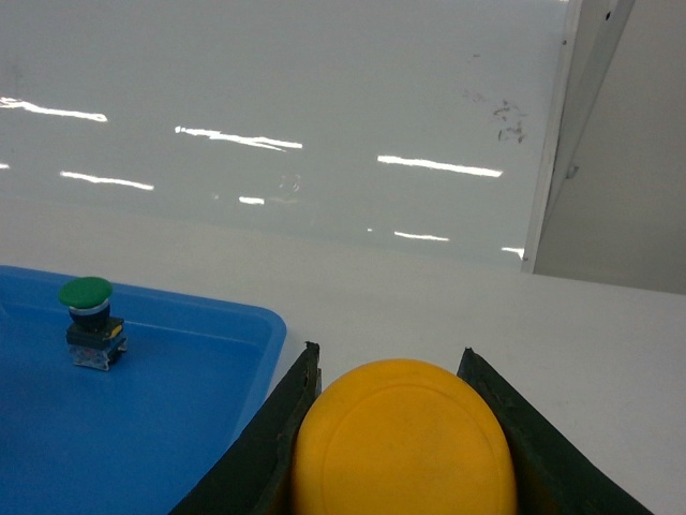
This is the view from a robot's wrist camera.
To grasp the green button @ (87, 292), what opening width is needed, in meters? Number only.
0.038

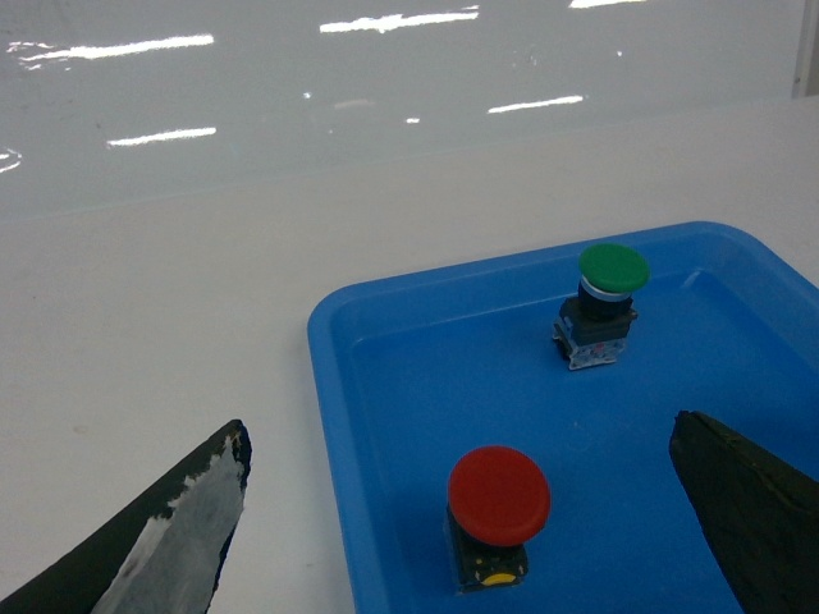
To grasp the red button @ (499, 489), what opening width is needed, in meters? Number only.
0.037

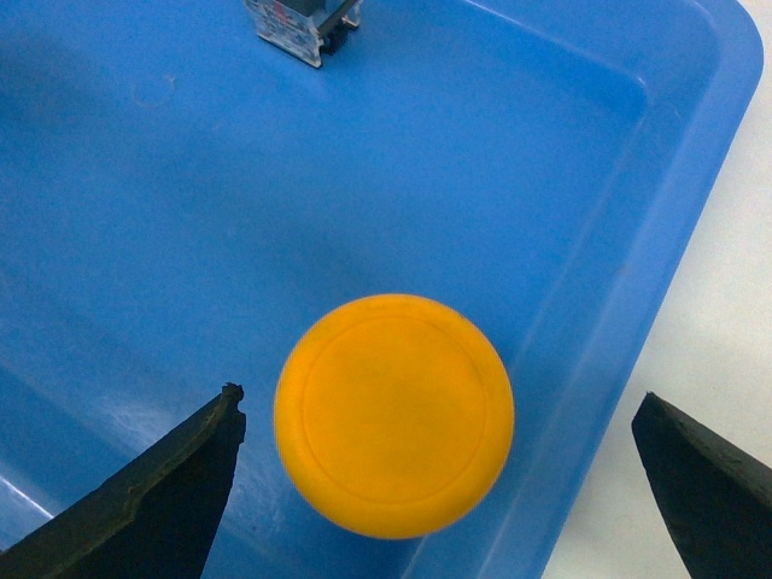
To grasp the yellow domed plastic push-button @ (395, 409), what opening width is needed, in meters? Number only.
0.039

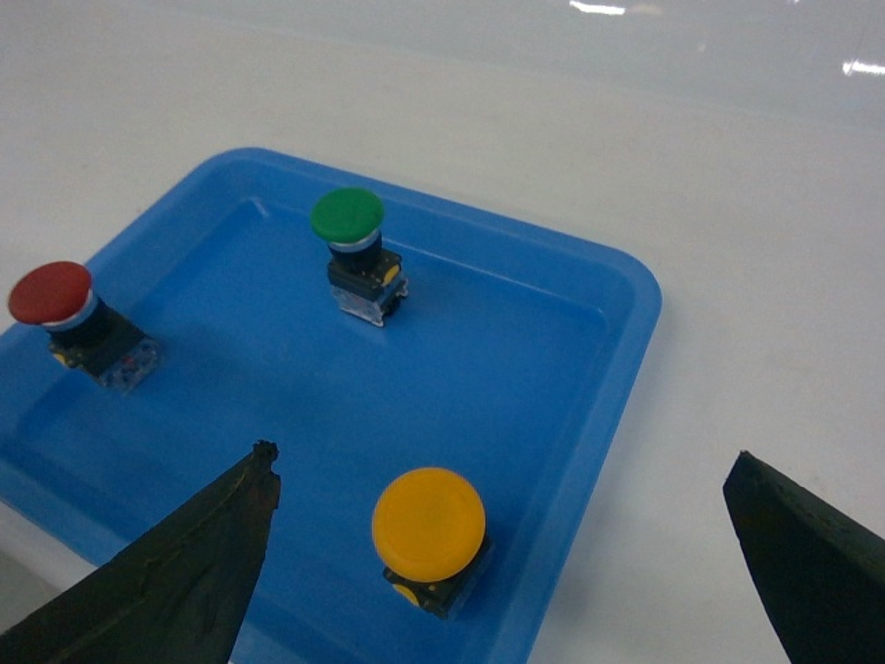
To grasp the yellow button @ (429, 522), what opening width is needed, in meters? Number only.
0.038

